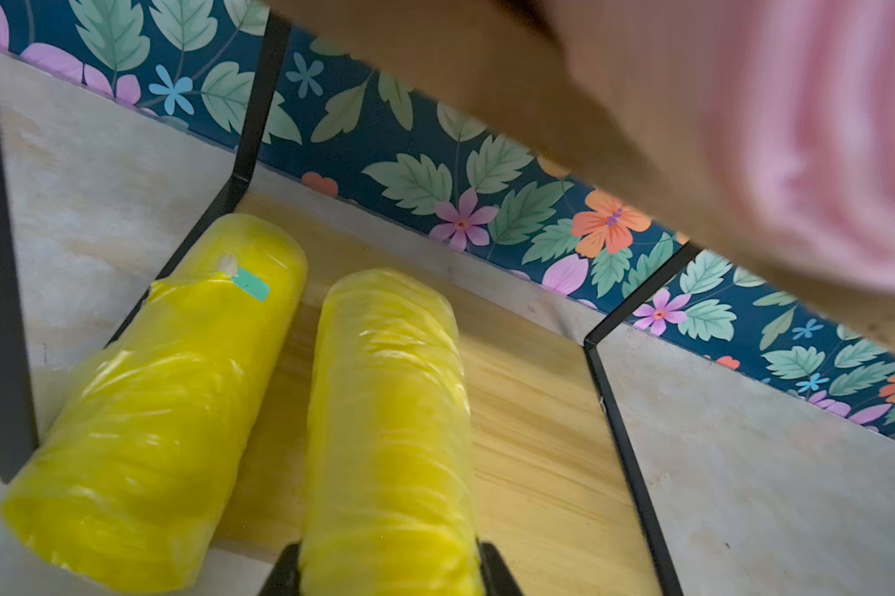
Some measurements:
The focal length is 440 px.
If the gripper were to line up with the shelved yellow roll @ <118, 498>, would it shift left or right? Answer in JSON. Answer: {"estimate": "left"}
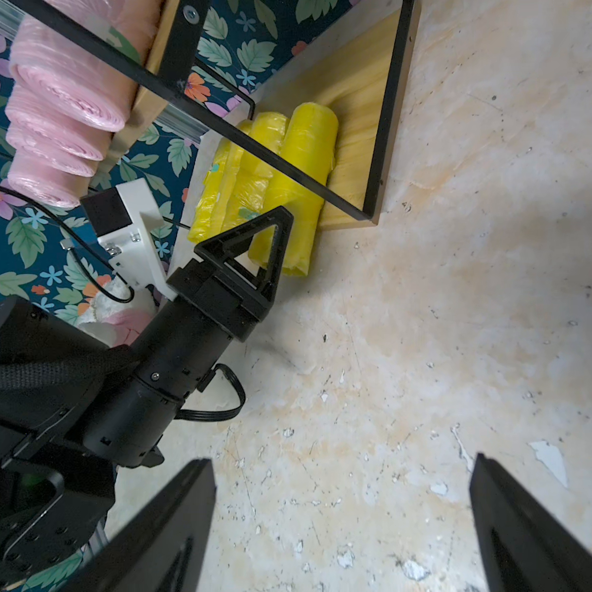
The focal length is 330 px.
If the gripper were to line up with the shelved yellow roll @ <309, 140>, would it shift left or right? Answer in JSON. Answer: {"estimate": "left"}
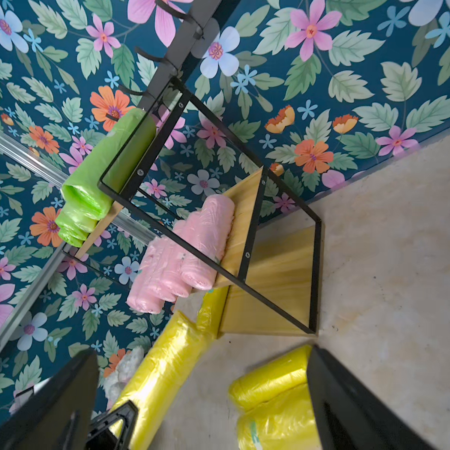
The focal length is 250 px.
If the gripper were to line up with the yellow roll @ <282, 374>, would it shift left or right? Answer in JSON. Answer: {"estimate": "right"}
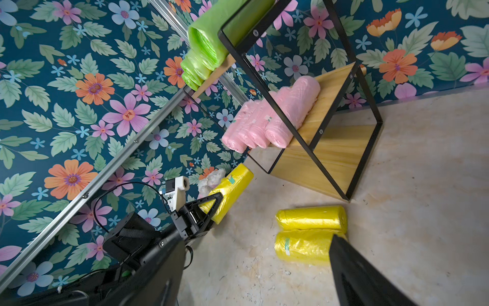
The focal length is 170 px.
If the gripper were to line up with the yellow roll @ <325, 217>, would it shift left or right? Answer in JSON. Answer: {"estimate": "right"}
